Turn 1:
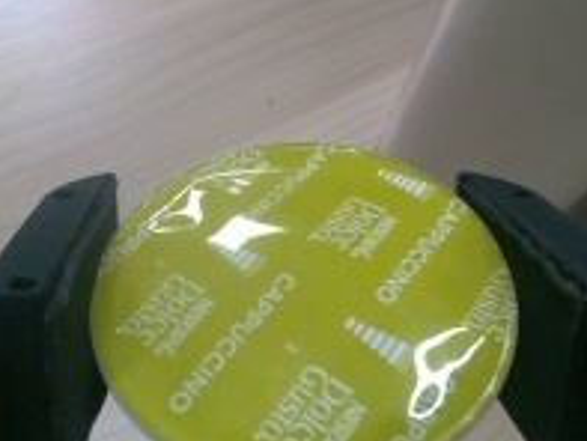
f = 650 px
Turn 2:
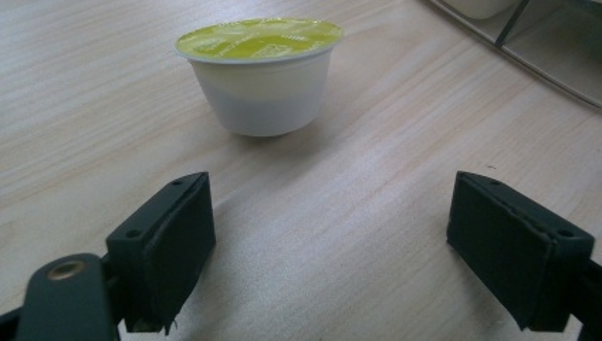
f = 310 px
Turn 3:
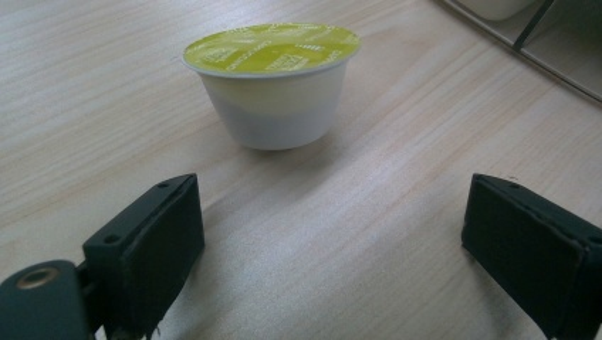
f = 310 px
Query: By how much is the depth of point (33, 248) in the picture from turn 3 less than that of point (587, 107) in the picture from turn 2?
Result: 3.1 centimetres
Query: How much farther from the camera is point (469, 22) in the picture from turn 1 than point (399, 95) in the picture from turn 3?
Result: 4.3 centimetres
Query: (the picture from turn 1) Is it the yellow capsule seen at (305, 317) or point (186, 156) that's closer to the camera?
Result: The yellow capsule seen at (305, 317)
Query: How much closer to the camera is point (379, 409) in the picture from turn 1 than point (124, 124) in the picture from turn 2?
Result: 5.5 centimetres
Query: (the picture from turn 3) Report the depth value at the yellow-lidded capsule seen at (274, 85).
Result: 8.2 centimetres
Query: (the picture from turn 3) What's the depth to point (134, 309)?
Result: 5.9 centimetres
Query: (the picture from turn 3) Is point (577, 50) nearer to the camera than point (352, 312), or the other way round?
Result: Point (352, 312)
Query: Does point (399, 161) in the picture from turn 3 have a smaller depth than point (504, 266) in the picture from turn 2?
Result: No
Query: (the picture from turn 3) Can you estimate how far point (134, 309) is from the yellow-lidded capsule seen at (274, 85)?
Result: 6.0 centimetres
